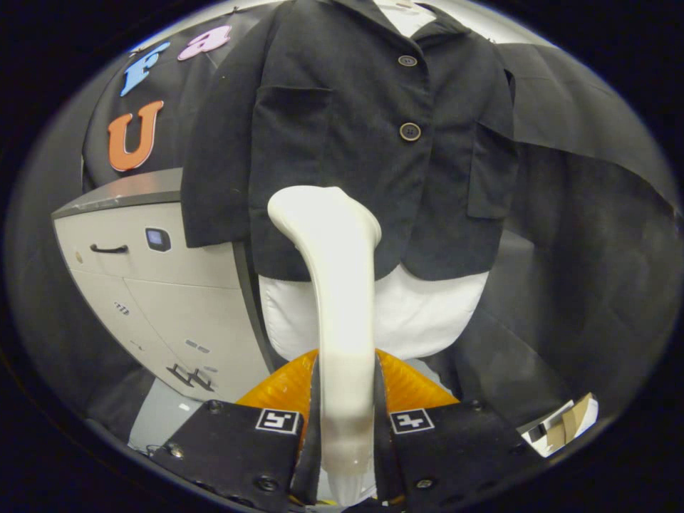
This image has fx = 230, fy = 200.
closest to lens, pixel 263,190 or pixel 244,263: pixel 263,190
camera distance pixel 528,224 minus pixel 240,207: 42.4 centimeters
front-most of pixel 298,144, pixel 476,164: pixel 298,144
pixel 521,273 depth value: 69.2 centimeters
